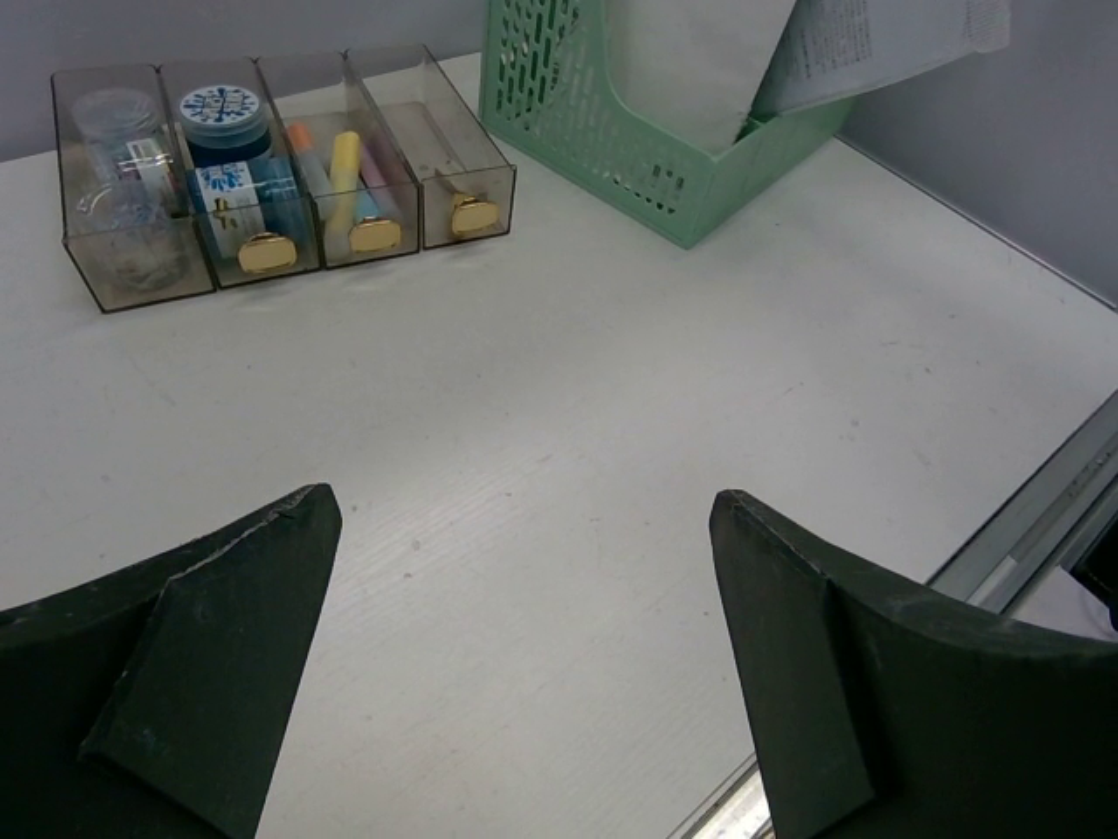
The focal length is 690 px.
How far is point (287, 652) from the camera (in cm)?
12.5
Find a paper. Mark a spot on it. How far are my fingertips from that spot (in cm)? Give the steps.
Where the fingertips would meet: at (521, 503), depth: about 14.9 cm
Paper: at (689, 62), depth: about 56.4 cm
Ahead = object depth - fingertip depth = 56.4 - 14.9 = 41.5 cm
Right of the fingertips: about 12.4 cm
Down from the fingertips: about -31.8 cm
Total distance = sqrt(ahead^2 + right^2 + down^2) = sqrt(41.5^2 + 12.4^2 + (-31.8)^2) = 53.7 cm
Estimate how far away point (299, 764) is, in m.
0.33
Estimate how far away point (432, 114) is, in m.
0.68
